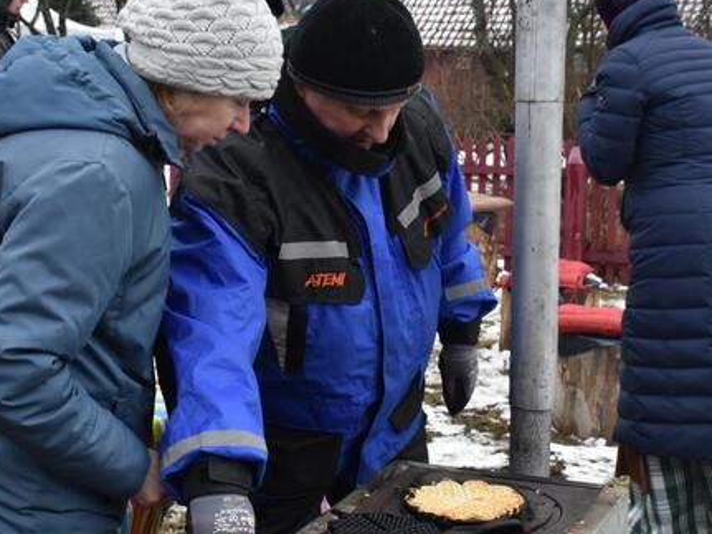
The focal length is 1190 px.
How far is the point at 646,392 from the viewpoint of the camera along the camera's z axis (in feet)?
12.4

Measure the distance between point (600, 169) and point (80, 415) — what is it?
8.05 ft

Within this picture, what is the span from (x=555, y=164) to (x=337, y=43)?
0.68 meters

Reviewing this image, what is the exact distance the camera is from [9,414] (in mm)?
1736

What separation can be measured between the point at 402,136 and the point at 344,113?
0.20 metres

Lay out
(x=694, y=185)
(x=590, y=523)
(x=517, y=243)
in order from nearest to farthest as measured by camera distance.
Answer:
(x=590, y=523) → (x=517, y=243) → (x=694, y=185)

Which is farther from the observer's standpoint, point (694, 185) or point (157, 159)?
point (694, 185)

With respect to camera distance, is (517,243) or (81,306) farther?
(517,243)

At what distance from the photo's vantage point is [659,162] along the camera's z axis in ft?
12.4

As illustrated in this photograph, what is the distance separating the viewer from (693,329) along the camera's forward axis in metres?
3.69

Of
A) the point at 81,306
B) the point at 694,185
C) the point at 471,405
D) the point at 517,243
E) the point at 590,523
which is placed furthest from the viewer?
the point at 471,405

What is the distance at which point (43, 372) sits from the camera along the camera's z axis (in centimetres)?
172

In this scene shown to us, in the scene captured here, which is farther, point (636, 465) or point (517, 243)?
point (636, 465)

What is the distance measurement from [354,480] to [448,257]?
21.6 inches

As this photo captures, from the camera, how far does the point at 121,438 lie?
189 cm

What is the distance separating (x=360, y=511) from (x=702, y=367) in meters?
1.77

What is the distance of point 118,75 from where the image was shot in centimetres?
189

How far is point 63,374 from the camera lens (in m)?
1.76

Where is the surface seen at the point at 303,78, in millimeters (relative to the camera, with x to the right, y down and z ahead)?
(-96, -342, 2176)

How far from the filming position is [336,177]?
2.28 meters

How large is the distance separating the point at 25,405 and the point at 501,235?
26.6 ft

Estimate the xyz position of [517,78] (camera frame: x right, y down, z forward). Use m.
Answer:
(0.35, -0.41, 2.57)

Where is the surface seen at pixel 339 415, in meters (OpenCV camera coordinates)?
(-0.03, 0.29, 2.31)
